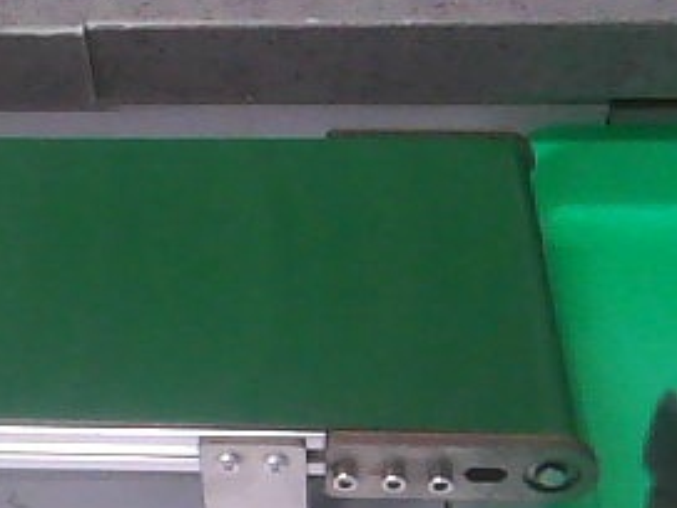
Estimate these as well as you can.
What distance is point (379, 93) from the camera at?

~0.527 m

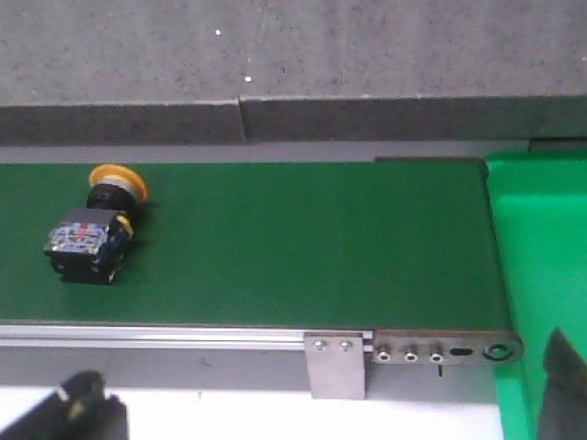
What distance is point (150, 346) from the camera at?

~0.378 m

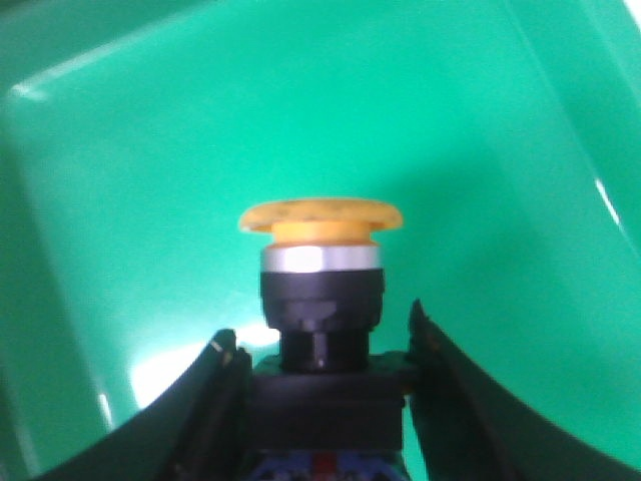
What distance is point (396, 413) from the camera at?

~0.084 m

